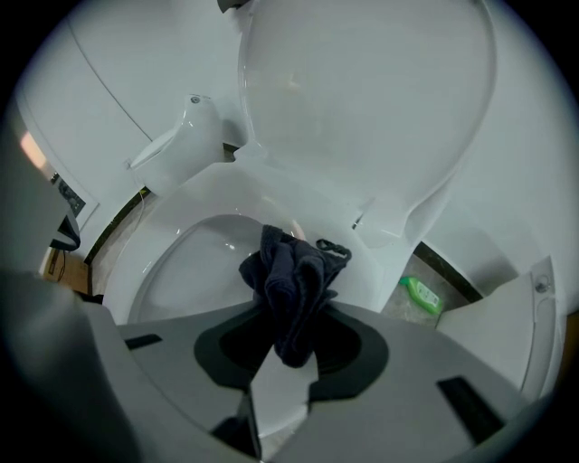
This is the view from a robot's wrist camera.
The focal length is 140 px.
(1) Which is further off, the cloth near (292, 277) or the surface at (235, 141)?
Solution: surface at (235, 141)
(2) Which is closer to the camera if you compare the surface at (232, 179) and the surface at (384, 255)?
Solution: surface at (384, 255)
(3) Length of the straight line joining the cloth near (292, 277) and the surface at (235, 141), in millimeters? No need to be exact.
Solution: 1290
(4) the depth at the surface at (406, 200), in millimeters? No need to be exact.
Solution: 128
